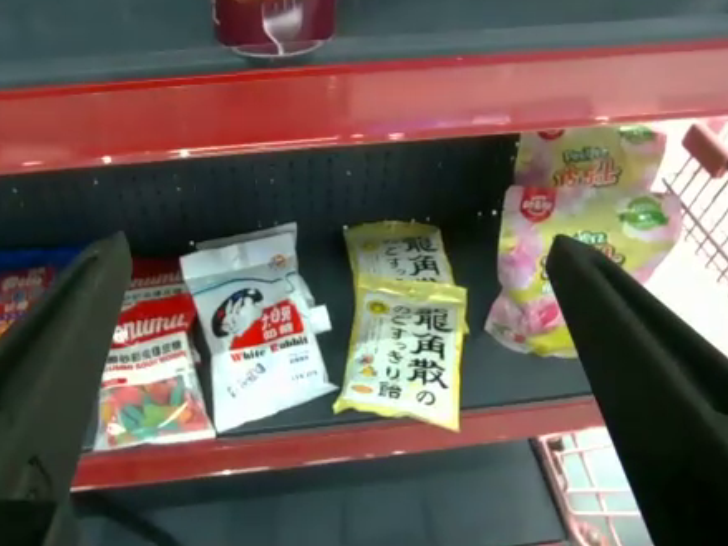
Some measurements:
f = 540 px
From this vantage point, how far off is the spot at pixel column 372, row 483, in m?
0.944 metres

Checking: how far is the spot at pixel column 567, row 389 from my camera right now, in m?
0.653 metres

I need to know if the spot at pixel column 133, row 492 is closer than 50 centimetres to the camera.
no

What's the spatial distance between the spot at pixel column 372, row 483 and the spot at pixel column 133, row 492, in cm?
40.6 centimetres

